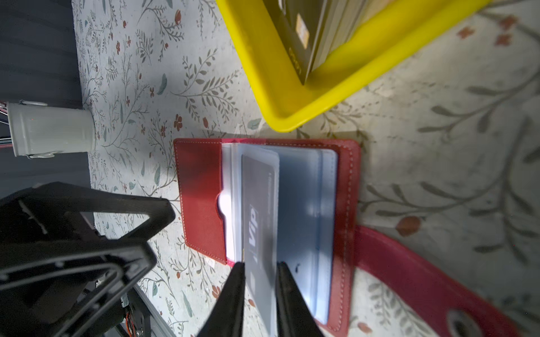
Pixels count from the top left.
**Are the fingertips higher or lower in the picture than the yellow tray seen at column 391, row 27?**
lower

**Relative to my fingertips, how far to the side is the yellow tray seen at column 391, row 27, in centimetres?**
5.5 to the right

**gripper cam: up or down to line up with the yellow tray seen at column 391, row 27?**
up

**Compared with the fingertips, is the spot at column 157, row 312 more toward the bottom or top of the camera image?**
bottom

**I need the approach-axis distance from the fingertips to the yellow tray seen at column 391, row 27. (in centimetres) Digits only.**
3.5

